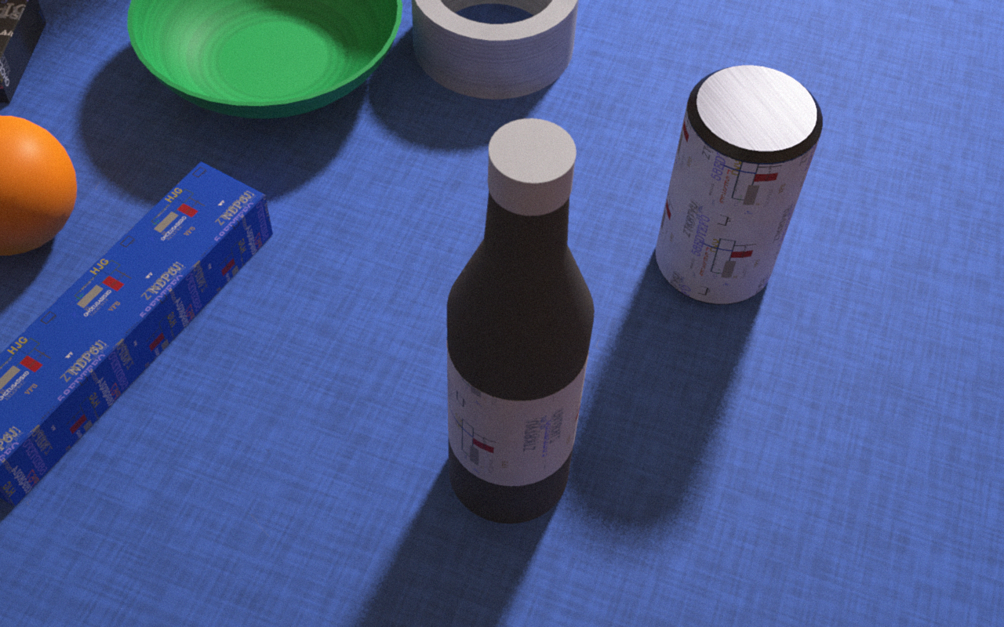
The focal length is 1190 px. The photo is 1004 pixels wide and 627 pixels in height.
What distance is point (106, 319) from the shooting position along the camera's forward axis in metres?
0.60

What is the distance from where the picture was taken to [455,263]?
2.201ft

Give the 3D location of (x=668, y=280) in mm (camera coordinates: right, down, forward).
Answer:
(92, -18, 661)

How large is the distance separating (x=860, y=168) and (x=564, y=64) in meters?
0.19

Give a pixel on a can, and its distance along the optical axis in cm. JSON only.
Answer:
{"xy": [736, 182], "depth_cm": 57.5}

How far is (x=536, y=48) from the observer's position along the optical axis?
2.366 ft

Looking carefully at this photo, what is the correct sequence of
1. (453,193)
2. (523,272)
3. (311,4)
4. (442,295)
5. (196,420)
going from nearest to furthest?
(523,272)
(196,420)
(442,295)
(453,193)
(311,4)

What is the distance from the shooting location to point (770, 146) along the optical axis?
1.847ft

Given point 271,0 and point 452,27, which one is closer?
point 452,27

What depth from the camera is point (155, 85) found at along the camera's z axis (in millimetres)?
745

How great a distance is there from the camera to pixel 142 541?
569mm

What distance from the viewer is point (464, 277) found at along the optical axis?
0.47 m

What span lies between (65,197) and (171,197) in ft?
0.18

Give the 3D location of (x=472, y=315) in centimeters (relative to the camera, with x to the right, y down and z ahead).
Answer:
(-1.1, 0.1, 46.3)

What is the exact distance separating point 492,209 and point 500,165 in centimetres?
2.5

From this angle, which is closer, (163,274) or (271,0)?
(163,274)

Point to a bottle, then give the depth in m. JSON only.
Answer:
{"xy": [518, 334], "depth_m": 0.457}

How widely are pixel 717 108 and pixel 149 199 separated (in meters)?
0.33

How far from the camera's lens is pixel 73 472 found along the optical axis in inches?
23.17
